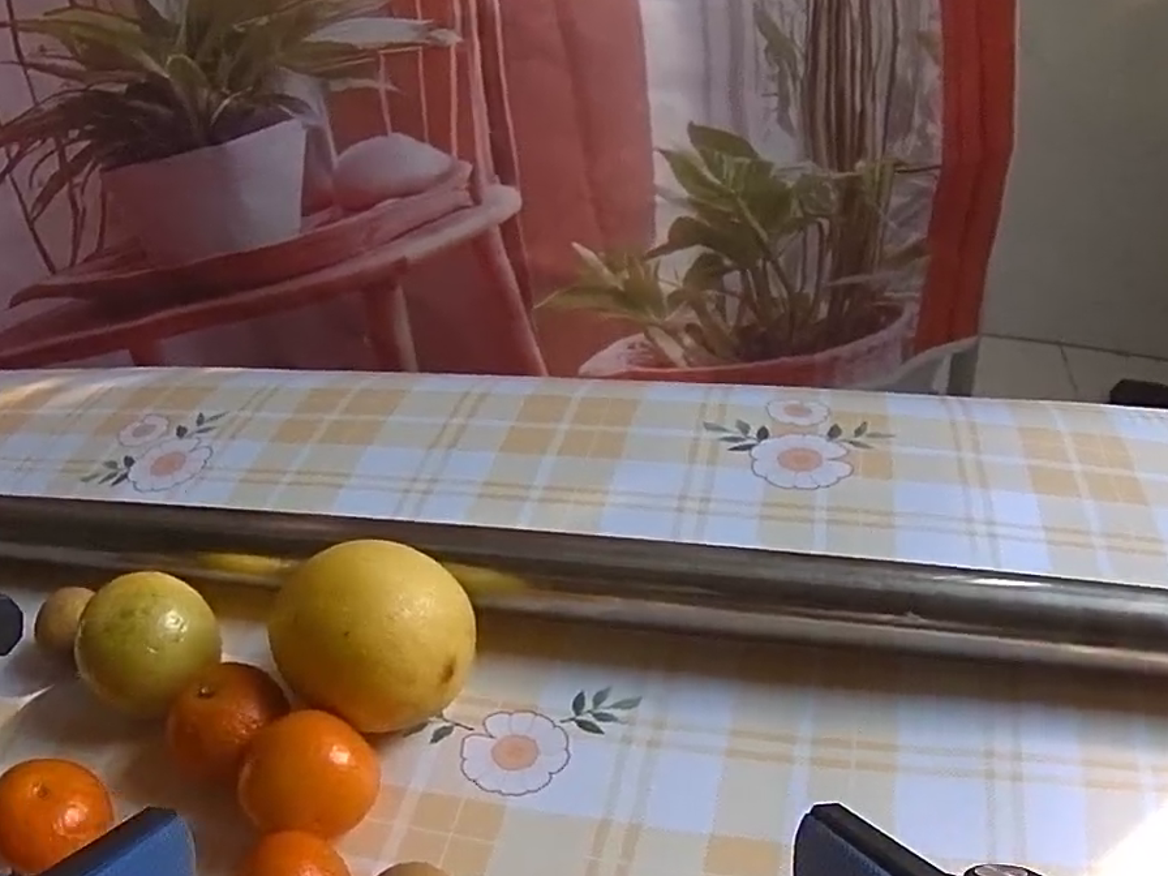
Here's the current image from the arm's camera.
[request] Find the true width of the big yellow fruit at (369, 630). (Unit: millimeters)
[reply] Approx. 58 millimeters.
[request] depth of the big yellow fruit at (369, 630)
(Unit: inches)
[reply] Approx. 10.2 inches.
